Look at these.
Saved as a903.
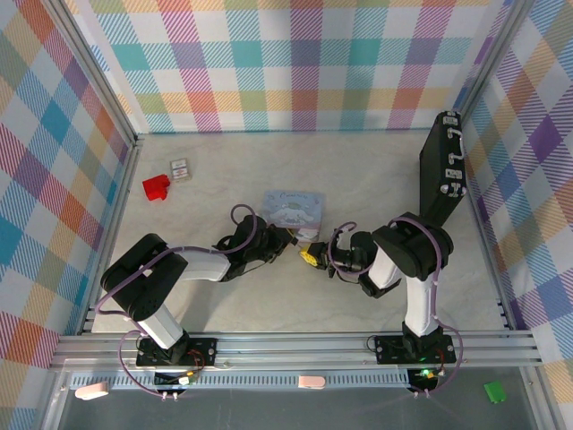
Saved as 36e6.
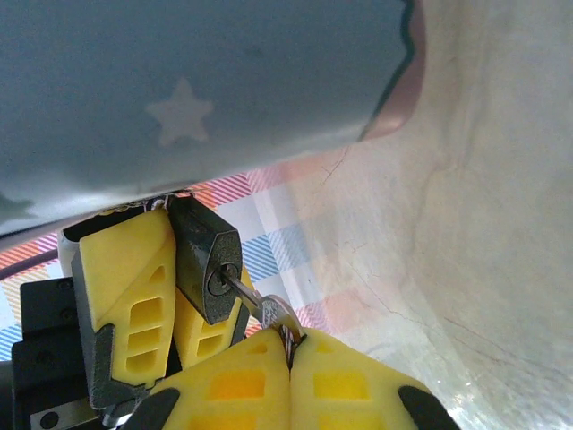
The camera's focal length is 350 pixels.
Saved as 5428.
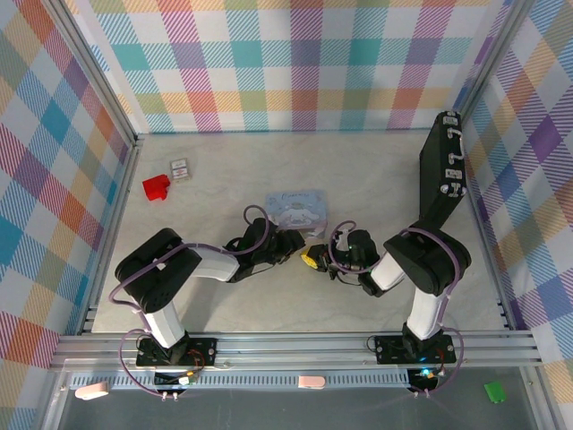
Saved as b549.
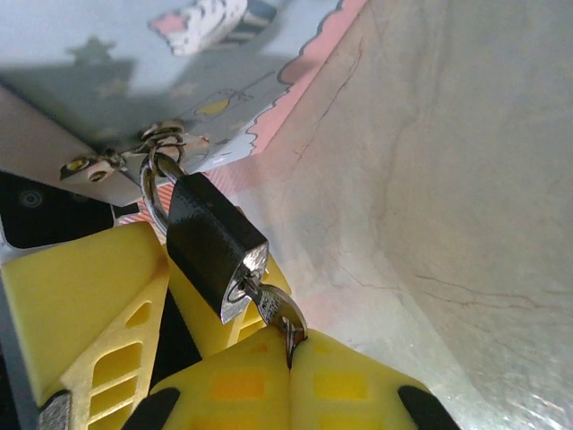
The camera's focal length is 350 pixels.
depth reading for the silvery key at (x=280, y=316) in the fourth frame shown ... 3.4 inches
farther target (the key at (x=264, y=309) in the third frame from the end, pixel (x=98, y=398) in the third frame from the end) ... Pixel (x=98, y=398) in the third frame from the end
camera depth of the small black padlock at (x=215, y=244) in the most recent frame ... 3.3 inches
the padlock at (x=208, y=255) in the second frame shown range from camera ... 3.7 inches
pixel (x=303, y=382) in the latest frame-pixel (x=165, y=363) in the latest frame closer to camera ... Pixel (x=303, y=382) in the latest frame
